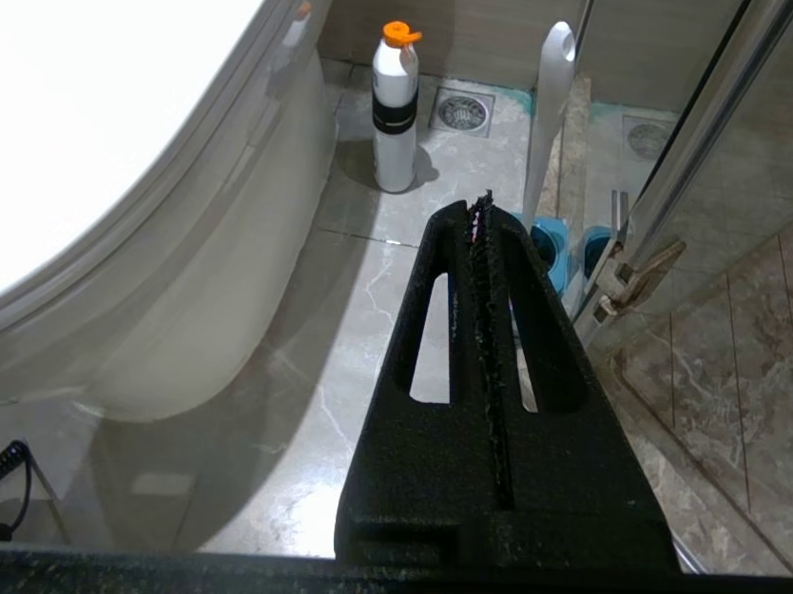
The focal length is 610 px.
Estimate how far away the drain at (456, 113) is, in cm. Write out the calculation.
Actual size ~ 8.1 cm
Endpoints: (437, 113), (487, 113)
Size in the image = 487 - 437 = 50 px
Distance from the camera = focal length * actual size / size in the image = 610 * 8.1 / 50 = 98.8 cm
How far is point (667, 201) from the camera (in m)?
0.388
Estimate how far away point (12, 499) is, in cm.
67.5
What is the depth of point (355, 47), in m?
1.016
